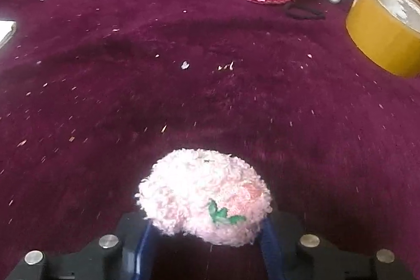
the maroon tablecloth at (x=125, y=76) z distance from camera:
0.181 m.
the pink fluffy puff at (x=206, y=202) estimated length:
0.055 m.
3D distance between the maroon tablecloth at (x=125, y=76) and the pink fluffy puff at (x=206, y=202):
0.123 m.
